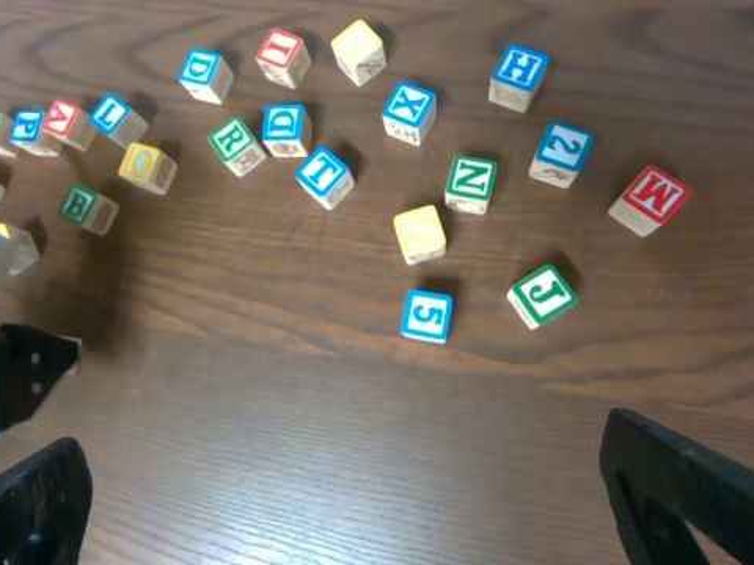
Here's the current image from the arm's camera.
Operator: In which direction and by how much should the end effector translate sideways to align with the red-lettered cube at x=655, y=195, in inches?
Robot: Right by 8.2 inches
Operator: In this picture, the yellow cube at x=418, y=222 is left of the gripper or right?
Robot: Right
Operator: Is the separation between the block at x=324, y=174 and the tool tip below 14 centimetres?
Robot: No
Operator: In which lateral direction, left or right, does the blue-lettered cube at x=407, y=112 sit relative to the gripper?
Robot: Right
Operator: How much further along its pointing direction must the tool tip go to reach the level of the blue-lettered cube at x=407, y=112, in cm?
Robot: 31.6 centimetres
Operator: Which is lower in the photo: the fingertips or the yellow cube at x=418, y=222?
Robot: The fingertips
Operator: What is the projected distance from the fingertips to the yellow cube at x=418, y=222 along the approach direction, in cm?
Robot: 26.5 centimetres
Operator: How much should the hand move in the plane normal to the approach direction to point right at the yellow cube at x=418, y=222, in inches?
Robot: Right by 2.4 inches / down by 1.5 inches
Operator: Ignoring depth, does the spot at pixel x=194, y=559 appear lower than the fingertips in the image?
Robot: Yes
